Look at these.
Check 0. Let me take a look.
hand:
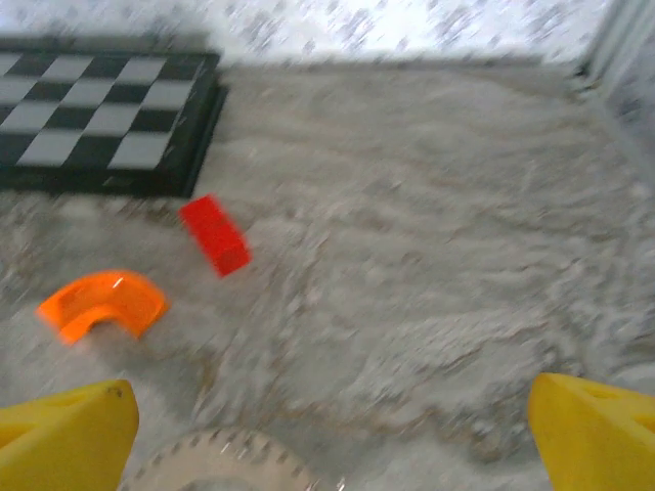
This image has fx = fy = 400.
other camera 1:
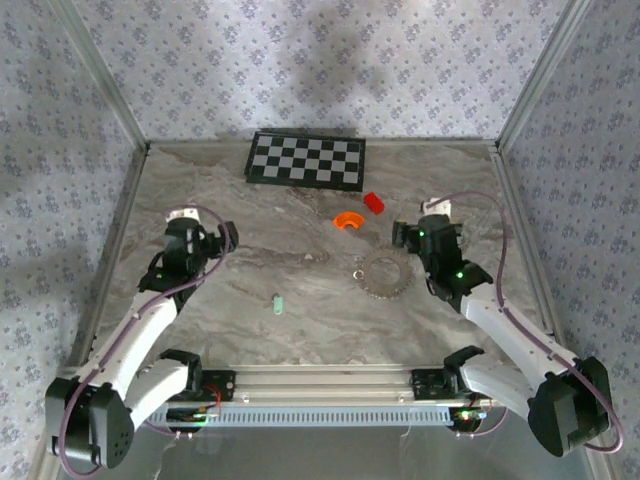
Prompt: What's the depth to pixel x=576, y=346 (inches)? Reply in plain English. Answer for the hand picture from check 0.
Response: Close to 11.1 inches.

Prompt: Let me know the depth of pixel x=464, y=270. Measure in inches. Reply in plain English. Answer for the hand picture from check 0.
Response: Somewhere near 12.5 inches.

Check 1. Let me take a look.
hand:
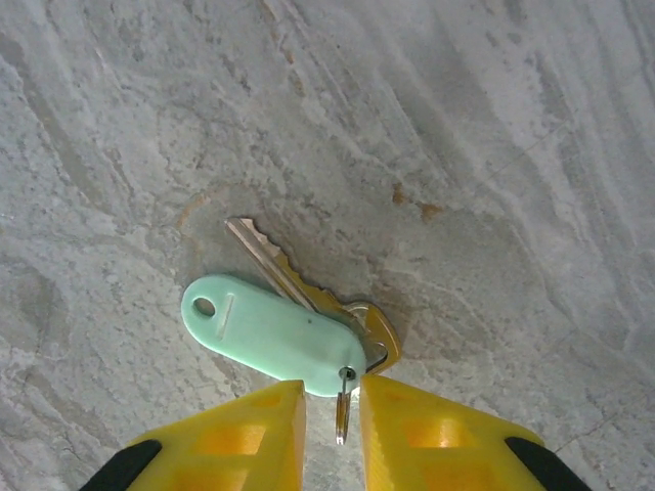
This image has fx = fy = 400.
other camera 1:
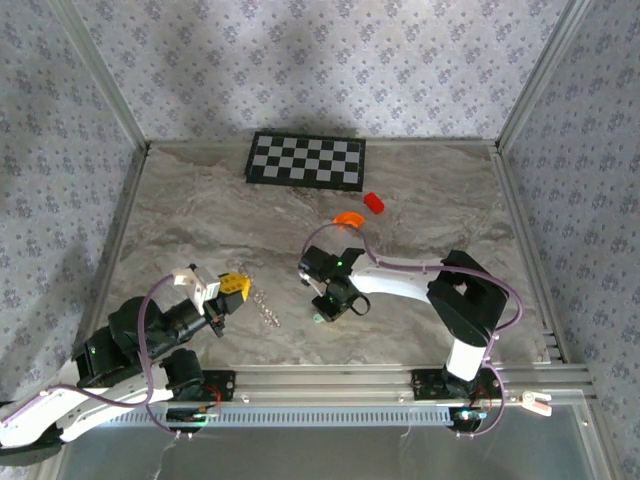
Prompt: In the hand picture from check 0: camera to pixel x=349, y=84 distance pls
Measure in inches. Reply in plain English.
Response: About 18.4 inches.

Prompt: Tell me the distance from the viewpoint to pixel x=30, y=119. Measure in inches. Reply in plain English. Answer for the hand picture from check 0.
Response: It's roughly 14.5 inches from the lens.

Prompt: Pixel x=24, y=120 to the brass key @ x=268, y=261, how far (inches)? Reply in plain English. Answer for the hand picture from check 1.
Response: Best guess: 2.6 inches.

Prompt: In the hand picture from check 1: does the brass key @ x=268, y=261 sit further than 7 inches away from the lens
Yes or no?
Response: No

